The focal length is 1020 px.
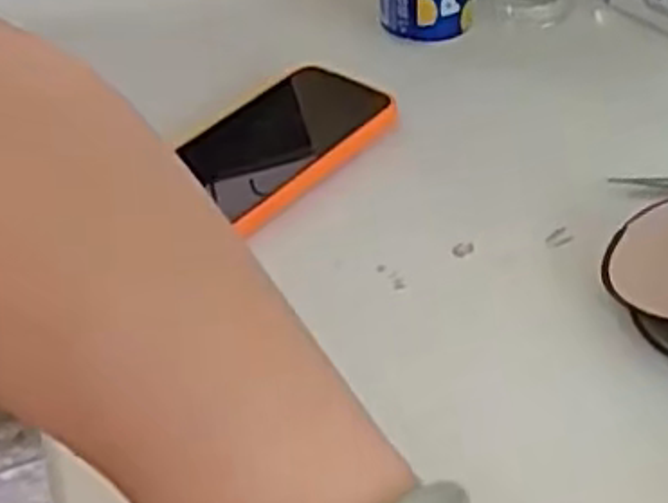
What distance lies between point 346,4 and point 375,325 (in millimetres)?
367

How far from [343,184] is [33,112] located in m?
0.32

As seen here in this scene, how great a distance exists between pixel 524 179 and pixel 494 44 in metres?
0.17

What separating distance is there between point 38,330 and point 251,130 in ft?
1.34

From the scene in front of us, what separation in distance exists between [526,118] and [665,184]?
0.319 feet

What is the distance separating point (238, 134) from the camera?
26.32 inches

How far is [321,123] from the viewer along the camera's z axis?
2.153 ft

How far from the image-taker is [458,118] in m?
0.63

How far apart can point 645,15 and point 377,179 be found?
0.883 ft

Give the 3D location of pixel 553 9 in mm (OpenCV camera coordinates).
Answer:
(163, -180, 734)

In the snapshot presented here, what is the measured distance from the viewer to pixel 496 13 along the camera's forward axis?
745 mm

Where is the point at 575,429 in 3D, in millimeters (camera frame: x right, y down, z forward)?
(108, 80, 452)

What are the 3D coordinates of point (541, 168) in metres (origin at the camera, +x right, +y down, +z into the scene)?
(0.120, -0.048, 0.581)

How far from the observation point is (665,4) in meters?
0.68

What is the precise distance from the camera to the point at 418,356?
0.50 m

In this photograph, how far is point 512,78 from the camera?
26.35 inches

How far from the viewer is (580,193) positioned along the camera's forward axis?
565 millimetres

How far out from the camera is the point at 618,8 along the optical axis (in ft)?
2.44
